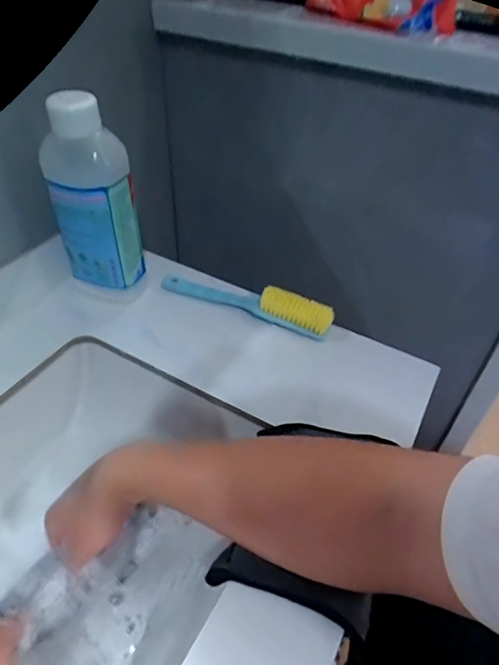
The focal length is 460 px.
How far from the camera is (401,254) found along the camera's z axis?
74.3cm

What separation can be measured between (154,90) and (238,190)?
0.193m

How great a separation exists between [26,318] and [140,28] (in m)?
0.409

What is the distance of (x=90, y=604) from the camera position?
40.0 centimetres

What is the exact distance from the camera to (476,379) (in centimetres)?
83.8

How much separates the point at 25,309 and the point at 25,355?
6.5 cm

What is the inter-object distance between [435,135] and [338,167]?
0.541 ft

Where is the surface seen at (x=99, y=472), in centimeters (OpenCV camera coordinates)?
(-12.7, 11.8, 39.3)

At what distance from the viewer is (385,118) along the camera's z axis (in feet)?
1.780

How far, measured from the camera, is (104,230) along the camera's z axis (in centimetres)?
52.5

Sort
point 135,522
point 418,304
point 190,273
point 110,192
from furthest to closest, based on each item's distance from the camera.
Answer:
point 418,304 → point 190,273 → point 110,192 → point 135,522

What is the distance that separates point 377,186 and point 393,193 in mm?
24

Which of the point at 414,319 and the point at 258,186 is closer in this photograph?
the point at 258,186

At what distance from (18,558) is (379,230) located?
2.073 feet

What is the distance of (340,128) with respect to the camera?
23.62 inches

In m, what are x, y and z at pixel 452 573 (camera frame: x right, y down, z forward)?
(0.121, 0.144, 0.277)

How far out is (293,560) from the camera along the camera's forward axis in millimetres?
343

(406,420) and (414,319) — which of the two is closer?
(406,420)

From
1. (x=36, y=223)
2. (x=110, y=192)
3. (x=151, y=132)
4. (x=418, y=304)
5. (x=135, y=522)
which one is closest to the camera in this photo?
(x=135, y=522)

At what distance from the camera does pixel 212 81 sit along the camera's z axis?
2.159ft

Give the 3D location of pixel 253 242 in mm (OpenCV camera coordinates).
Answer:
(8, -161, 834)

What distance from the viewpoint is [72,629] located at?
0.392 metres
